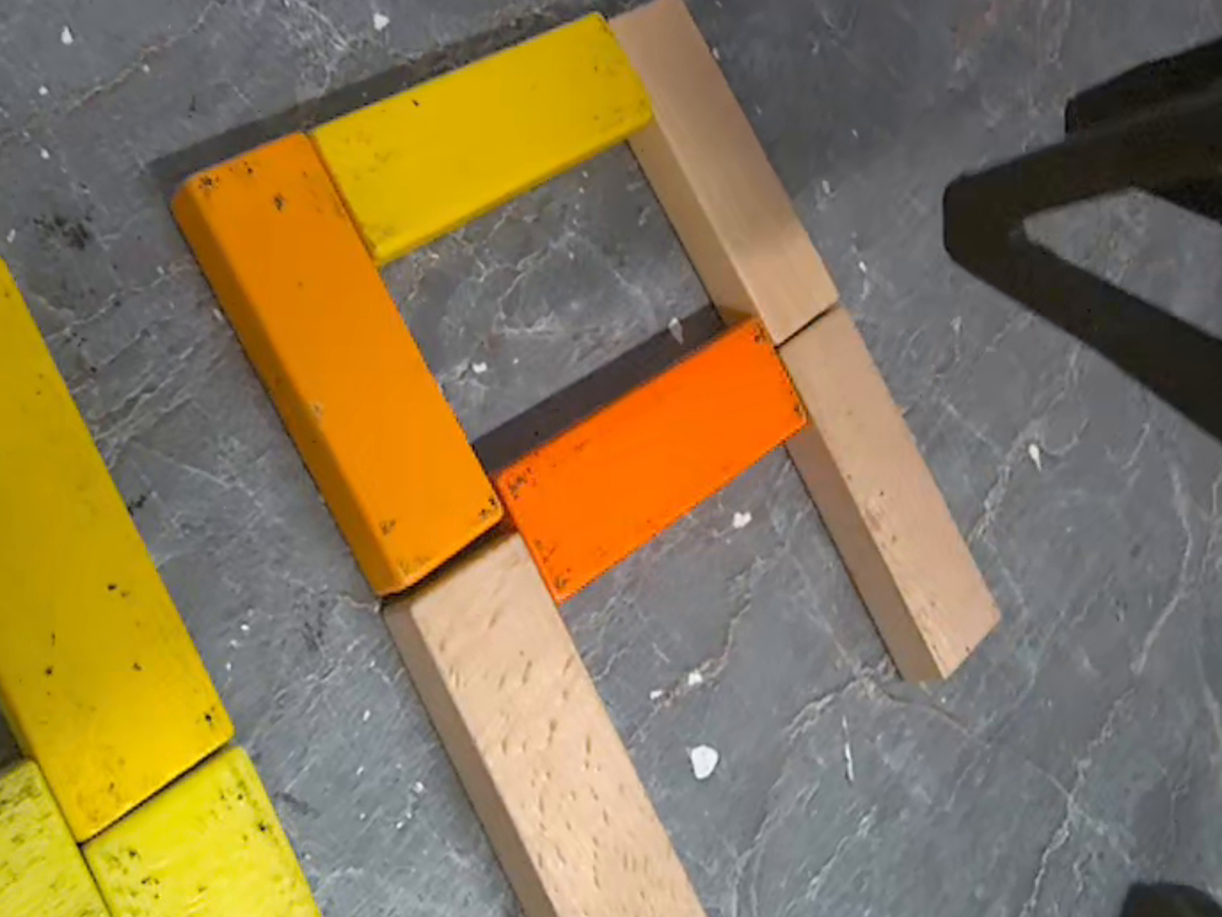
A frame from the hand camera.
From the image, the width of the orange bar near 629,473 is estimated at 2.9 centimetres.
